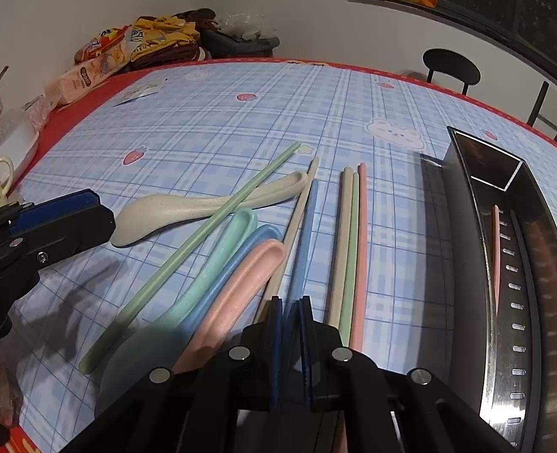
Query: is the camera less than 2 inches away from point (366, 288)
Return a boolean.
Result: false
Query: Checking: how far is point (146, 213) from my camera right now?
Result: 6.2 inches
Query: I need the actual distance from point (100, 84) to point (366, 288), not the on-screen one.
Result: 31.0 inches
Query: Determine whether point (124, 332) is positioned farther from the camera than point (75, 223). Return a boolean.
Result: true
Query: Of the two, point (100, 84) and point (283, 295), which one is farther back?
Result: point (100, 84)
Query: Based on this photo, what's the distance between point (410, 292) and point (124, 332)?
Result: 6.6 inches
Query: More than 3 inches between the camera and point (410, 292)? Return a boolean.
Result: true
